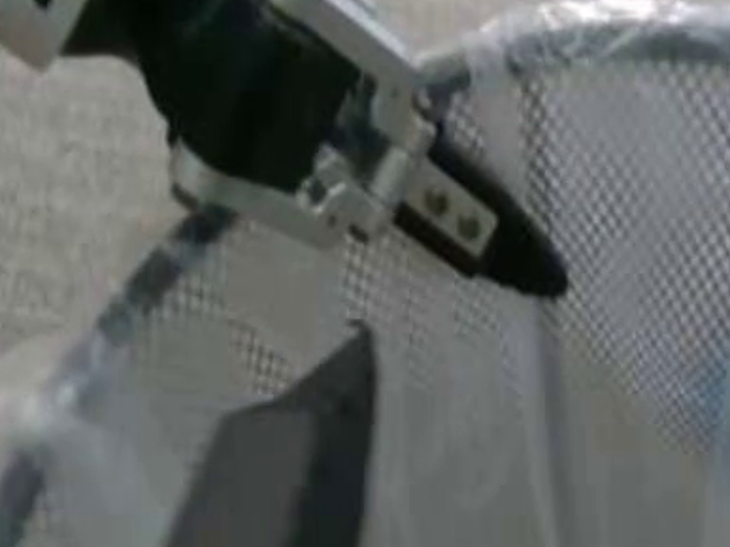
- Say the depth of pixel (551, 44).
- Approximately 235 millimetres
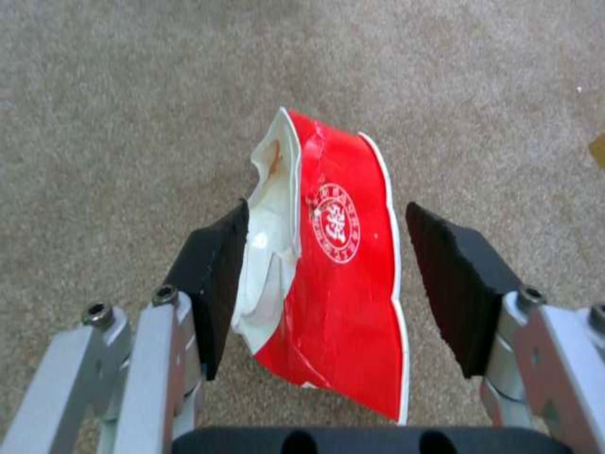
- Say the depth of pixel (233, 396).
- Approximately 169 millimetres
